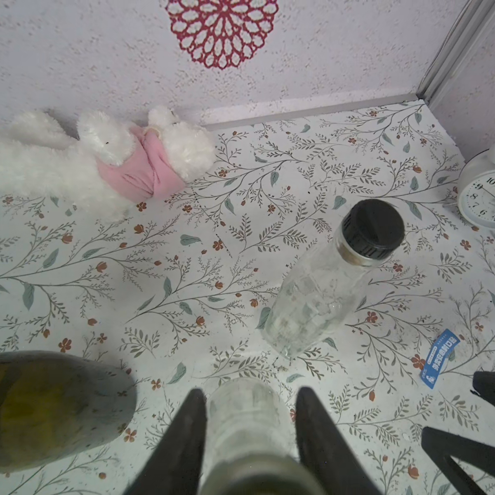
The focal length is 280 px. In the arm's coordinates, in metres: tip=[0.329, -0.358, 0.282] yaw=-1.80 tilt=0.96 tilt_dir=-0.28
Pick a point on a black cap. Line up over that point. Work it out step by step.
Black cap: at (373, 229)
Where the gripper would land: (239, 400)
Gap right in the picture ≈ 0.062 m
Gap up in the picture ≈ 0.071 m
Picture right, in the arm's axes = (cos(yaw), sin(yaw)) = (cos(-1.80), sin(-1.80)) = (-0.227, -0.974)
Picture up, in the arm's axes = (-sin(yaw), cos(yaw)) = (0.974, -0.227)
Move = gap right × picture right + gap up × picture up = 0.062 × (-0.227, -0.974) + 0.071 × (0.974, -0.227) = (0.055, -0.077) m
Goal = tip + move = (0.329, -0.358) + (0.055, -0.077) = (0.384, -0.435) m
Length of the move = √(0.055² + (-0.077)²) = 0.095 m
Lined up before the move (within 0.02 m)? 0.095 ≥ 0.02, so no
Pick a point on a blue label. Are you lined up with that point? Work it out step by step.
Blue label: at (448, 341)
Where the gripper would land: (239, 400)
Gap right in the picture ≈ 0.279 m
Gap up in the picture ≈ 0.062 m
Picture right, in the arm's axes = (cos(yaw), sin(yaw)) = (cos(-1.80), sin(-1.80)) = (-0.227, -0.974)
Picture up, in the arm's axes = (-sin(yaw), cos(yaw)) = (0.974, -0.227)
Move = gap right × picture right + gap up × picture up = 0.279 × (-0.227, -0.974) + 0.062 × (0.974, -0.227) = (-0.003, -0.286) m
Goal = tip + move = (0.329, -0.358) + (-0.003, -0.286) = (0.326, -0.644) m
Length of the move = √((-0.003)² + (-0.286)²) = 0.286 m
Lined up (within 0.02 m)? 0.286 ≥ 0.02, so no
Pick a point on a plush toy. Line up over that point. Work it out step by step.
Plush toy: at (126, 163)
Where the gripper would land: (239, 400)
Gap right in the picture ≈ -0.146 m
Gap up in the picture ≈ 0.243 m
Picture right, in the arm's axes = (cos(yaw), sin(yaw)) = (cos(-1.80), sin(-1.80)) = (-0.227, -0.974)
Picture up, in the arm's axes = (-sin(yaw), cos(yaw)) = (0.974, -0.227)
Move = gap right × picture right + gap up × picture up = -0.146 × (-0.227, -0.974) + 0.243 × (0.974, -0.227) = (0.270, 0.087) m
Goal = tip + move = (0.329, -0.358) + (0.270, 0.087) = (0.599, -0.271) m
Length of the move = √(0.270² + 0.087²) = 0.284 m
Lined up before the move (within 0.02 m)? 0.284 ≥ 0.02, so no
